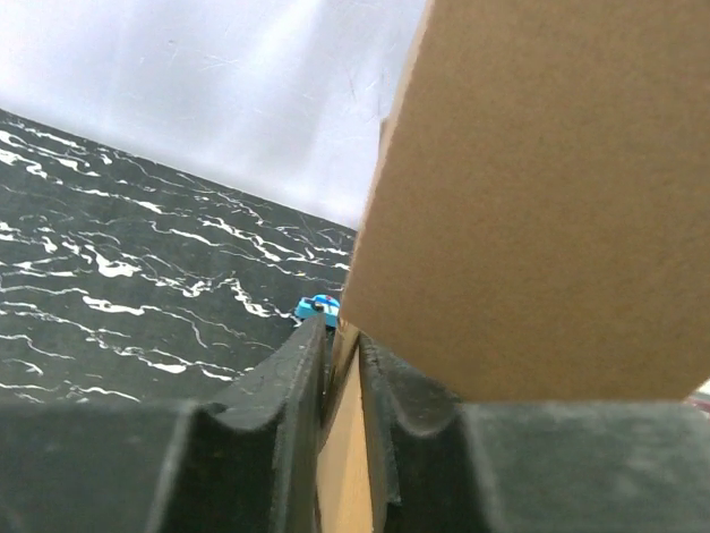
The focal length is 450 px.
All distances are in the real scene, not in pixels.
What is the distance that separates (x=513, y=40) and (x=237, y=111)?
2.051ft

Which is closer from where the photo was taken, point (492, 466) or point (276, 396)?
point (492, 466)

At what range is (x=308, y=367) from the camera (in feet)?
0.317

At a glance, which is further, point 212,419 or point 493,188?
point 493,188

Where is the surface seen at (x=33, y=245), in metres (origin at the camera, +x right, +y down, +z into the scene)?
(-0.309, -0.020, 0.415)

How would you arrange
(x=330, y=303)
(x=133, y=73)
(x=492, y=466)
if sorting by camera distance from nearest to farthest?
(x=492, y=466), (x=330, y=303), (x=133, y=73)

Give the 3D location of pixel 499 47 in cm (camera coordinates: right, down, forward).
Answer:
(2.0, -3.1, 6.3)

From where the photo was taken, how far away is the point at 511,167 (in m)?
0.069

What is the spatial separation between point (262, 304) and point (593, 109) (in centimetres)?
46.9

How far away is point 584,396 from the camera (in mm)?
83

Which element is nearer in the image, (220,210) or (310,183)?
(220,210)

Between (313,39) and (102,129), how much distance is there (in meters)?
0.317

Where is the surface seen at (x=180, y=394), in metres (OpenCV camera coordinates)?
(-0.149, 0.109, 0.372)

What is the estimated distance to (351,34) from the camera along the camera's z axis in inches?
23.71

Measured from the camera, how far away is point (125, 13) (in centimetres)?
54.3

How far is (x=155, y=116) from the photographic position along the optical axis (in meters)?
0.614

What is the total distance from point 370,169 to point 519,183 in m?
0.652

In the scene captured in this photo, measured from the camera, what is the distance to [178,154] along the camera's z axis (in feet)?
2.109

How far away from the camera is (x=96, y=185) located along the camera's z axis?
20.70 inches

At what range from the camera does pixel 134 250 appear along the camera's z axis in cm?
47.4

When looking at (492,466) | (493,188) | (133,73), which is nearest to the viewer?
(492,466)

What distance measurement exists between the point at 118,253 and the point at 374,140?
0.399 metres

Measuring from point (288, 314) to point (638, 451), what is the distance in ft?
1.616
